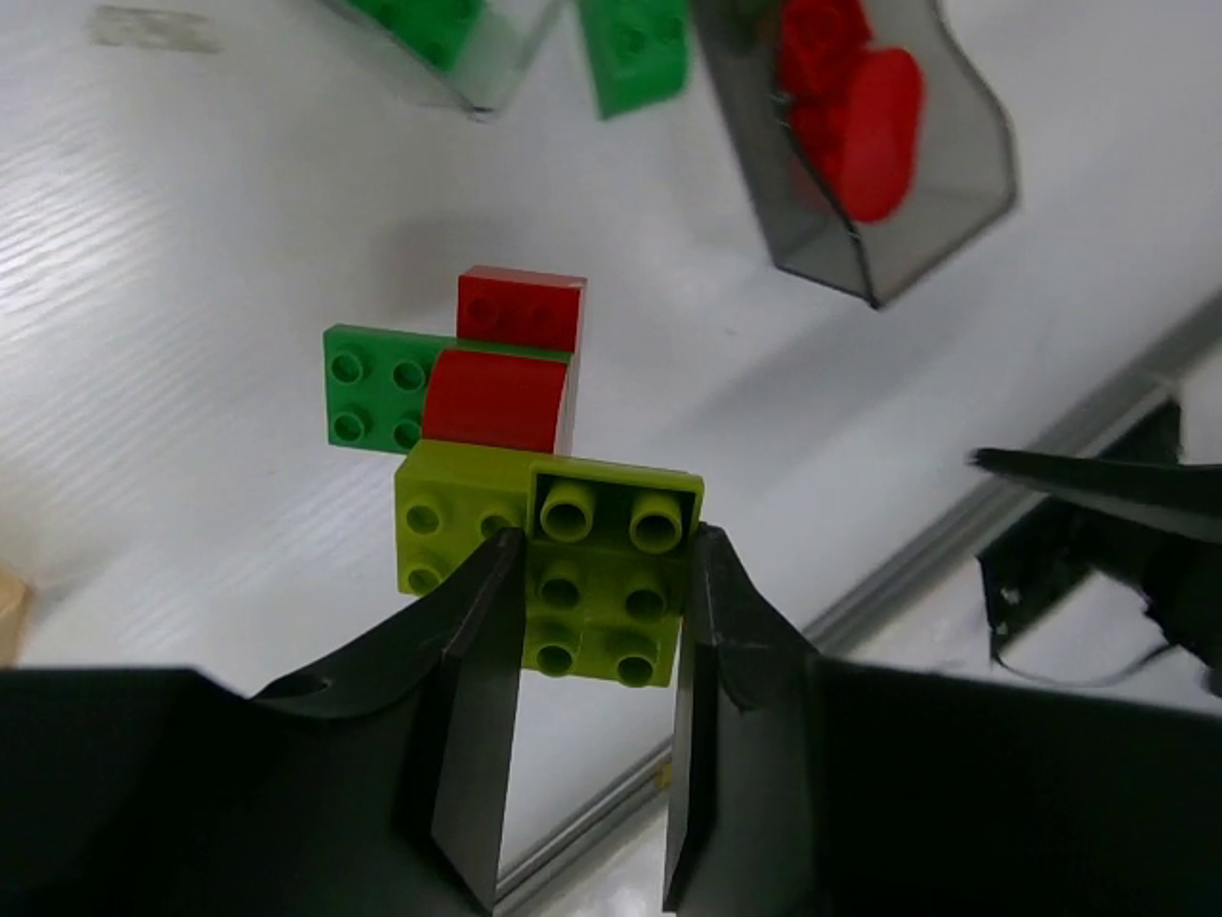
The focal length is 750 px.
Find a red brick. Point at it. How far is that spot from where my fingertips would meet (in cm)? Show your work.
Where the fingertips would meet: pixel (580, 549), depth ≈ 14.9 cm
Red brick: pixel (497, 398), depth ≈ 17.4 cm
Ahead = object depth − fingertip depth = 17.4 − 14.9 = 2.5 cm
Right of the fingertips ≈ -2.0 cm
Down from the fingertips ≈ -3.2 cm
Straight-line distance = √(ahead² + right² + down²) = √(2.5² + (-2.0)² + (-3.2)²) = 4.5 cm
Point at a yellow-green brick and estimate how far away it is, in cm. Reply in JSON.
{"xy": [615, 512], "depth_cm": 13.9}
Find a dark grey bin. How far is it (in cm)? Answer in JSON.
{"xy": [965, 169], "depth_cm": 30.0}
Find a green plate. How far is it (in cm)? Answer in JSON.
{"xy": [379, 386], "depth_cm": 18.7}
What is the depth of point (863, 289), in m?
0.276
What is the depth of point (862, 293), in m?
0.279
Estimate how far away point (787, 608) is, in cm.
42.7
